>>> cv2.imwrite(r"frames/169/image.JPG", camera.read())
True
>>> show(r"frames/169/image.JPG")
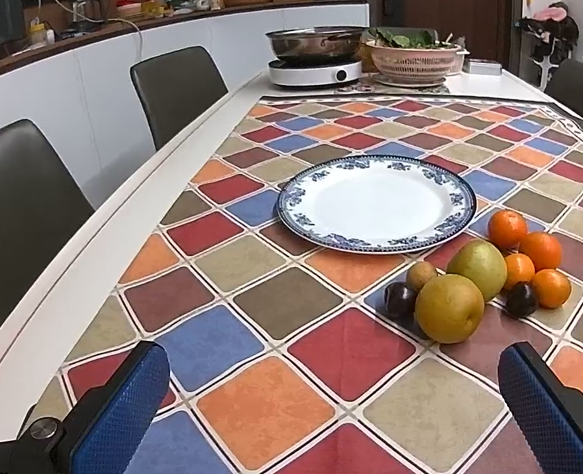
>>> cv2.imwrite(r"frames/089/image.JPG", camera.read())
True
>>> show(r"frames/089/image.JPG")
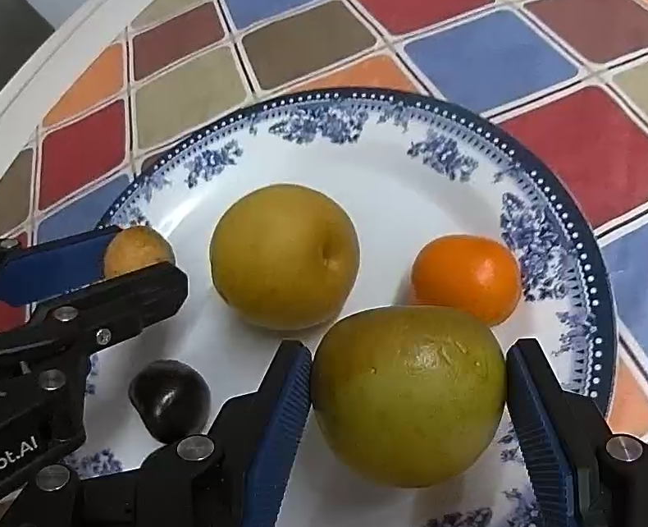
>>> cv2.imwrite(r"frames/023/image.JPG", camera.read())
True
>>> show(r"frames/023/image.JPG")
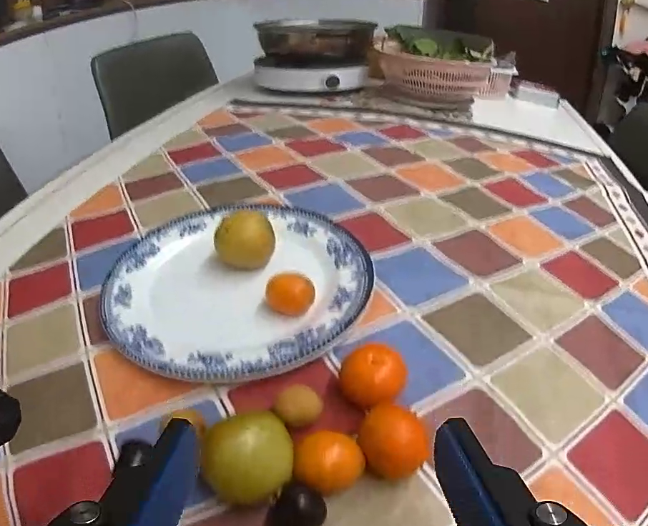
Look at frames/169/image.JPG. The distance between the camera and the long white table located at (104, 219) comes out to 19.2 in.
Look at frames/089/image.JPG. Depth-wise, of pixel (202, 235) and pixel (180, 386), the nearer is pixel (180, 386).
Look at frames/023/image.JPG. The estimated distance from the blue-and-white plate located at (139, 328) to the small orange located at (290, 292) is 4.5 in.
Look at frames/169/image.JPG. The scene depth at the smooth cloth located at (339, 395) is 9.6 in.
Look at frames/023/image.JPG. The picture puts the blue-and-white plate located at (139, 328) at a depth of 11.7 in.
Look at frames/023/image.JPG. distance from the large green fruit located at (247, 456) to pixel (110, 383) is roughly 5.5 in
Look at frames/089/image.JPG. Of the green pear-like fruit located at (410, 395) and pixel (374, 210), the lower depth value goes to the green pear-like fruit located at (410, 395).
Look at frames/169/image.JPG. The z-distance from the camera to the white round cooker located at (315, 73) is 36.4 in.
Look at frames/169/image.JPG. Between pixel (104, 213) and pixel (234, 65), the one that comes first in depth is pixel (104, 213).
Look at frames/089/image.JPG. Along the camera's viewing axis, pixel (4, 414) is 3.4 in out.
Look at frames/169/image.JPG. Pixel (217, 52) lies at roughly 80.5 in from the camera.
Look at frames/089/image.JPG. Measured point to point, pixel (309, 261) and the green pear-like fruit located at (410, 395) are 2.5 in apart.
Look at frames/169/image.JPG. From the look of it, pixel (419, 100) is 32.4 in from the camera.
